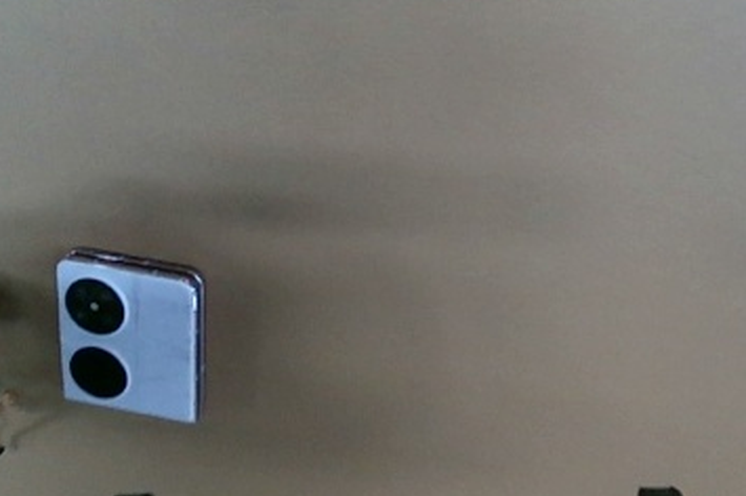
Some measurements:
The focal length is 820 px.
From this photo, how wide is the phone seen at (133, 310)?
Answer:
76mm.
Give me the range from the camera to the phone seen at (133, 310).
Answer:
403mm.
